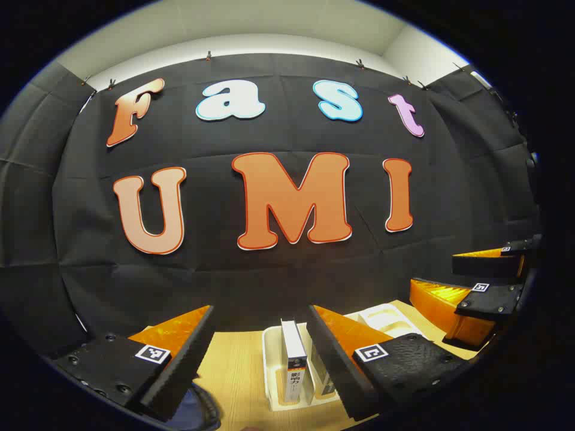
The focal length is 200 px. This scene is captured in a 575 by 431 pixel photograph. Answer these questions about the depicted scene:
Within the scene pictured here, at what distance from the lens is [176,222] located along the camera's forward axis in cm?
54.1

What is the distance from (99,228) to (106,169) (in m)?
0.275

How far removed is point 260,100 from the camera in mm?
595

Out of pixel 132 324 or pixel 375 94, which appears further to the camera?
pixel 375 94

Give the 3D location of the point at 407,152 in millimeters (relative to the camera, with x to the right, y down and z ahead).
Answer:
(564, -321, 714)

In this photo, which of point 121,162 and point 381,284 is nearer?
point 121,162

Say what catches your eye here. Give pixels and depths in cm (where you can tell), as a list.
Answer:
- worktop [228,371]
- white-spined book [292,359]: 23.9 cm
- white bookshelf [269,366]

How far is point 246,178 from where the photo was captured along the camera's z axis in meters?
0.576

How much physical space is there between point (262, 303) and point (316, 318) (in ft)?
1.888

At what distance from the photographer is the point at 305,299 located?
2.107 ft

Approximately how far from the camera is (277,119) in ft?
1.985

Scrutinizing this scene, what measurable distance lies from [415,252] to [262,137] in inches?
33.57

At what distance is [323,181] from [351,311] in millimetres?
591

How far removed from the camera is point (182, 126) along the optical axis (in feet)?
1.780

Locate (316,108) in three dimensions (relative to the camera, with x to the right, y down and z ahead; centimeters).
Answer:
(13.0, -47.0, 63.7)

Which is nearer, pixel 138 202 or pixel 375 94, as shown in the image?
pixel 138 202

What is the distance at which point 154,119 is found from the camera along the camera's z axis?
518 millimetres

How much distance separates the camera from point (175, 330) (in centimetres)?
8.0
